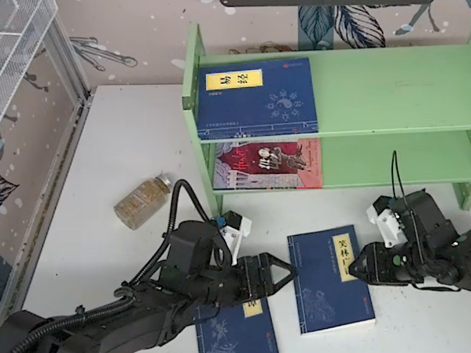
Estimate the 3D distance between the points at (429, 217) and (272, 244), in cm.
34.7
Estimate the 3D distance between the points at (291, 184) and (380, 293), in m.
0.254
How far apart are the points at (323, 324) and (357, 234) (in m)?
0.187
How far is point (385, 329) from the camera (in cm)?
85.9
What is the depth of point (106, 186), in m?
1.050
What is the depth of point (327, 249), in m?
0.943
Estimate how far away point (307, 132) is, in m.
0.783
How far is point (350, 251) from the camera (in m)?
0.932
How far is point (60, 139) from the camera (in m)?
1.201
